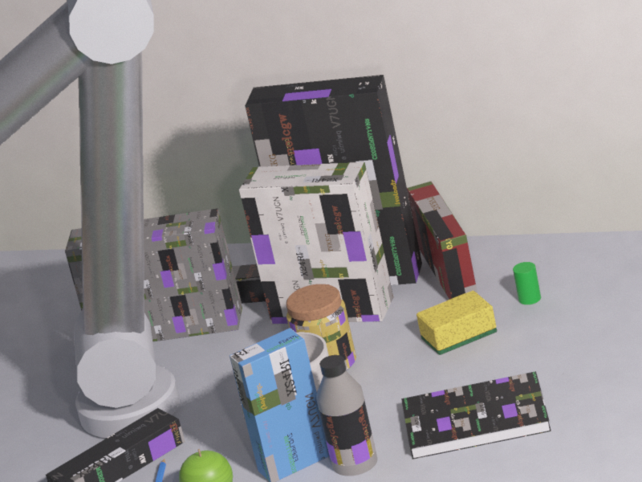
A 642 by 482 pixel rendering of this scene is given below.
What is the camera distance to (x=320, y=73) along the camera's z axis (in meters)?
3.67

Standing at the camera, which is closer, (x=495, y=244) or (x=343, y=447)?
(x=343, y=447)

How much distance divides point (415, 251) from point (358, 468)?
47.7 cm

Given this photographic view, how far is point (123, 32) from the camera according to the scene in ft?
9.91

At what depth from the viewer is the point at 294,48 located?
3.66 m

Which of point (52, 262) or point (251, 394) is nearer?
point (251, 394)

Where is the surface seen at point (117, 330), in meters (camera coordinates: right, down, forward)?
(-0.256, 0.113, 3.218)

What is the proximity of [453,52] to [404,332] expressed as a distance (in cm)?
46.0

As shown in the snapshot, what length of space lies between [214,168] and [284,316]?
0.44 meters

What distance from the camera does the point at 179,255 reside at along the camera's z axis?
3.40 metres

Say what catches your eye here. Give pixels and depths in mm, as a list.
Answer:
- box (280, 405): 3071 mm
- book (475, 414): 3121 mm

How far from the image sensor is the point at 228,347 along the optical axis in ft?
11.20

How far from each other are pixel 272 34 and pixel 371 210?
0.41 m

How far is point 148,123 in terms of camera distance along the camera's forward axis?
380.0 centimetres

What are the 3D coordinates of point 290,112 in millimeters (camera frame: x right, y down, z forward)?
(-41, -170, 3367)

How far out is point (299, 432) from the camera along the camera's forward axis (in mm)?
3099

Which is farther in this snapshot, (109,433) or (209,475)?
(109,433)

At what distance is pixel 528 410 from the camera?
3105 mm
